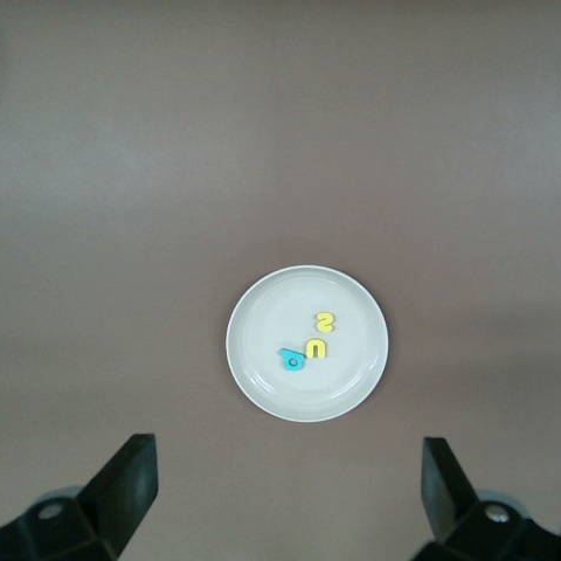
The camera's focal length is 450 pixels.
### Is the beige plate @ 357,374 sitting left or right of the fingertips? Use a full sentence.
With the gripper as reference, the beige plate @ 357,374 sits to the right.

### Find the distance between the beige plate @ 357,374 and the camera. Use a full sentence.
Seen from the camera, the beige plate @ 357,374 lies at a depth of 57.5 centimeters.

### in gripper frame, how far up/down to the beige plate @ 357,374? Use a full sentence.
In the tool frame, the vertical correction needed to align with the beige plate @ 357,374 is 10.5 centimeters down.

